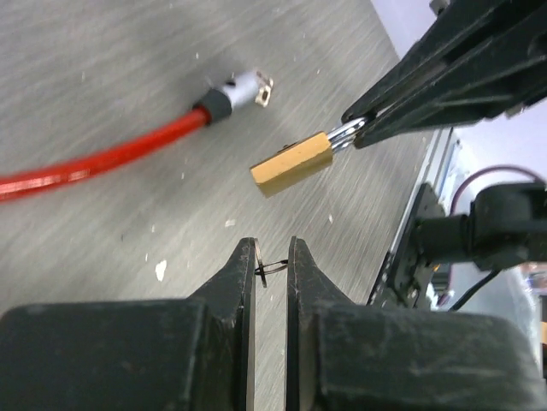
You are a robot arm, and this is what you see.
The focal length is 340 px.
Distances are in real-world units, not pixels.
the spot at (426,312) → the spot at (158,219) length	21.0 centimeters
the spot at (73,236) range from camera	18.8 centimeters
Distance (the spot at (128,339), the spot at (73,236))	18.4 centimeters
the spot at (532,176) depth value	62.6 centimeters
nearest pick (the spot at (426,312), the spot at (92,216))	the spot at (426,312)
